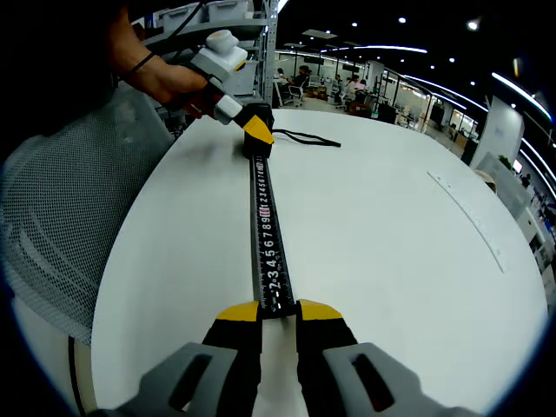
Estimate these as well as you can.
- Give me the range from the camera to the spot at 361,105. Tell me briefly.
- Roughly 145.6 in.
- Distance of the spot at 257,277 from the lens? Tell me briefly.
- Close to 5.7 in.
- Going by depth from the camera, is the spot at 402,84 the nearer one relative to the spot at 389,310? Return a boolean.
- False
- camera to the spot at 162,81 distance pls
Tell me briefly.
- It's 6.4 in away.
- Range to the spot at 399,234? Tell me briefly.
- 7.4 in from the camera.
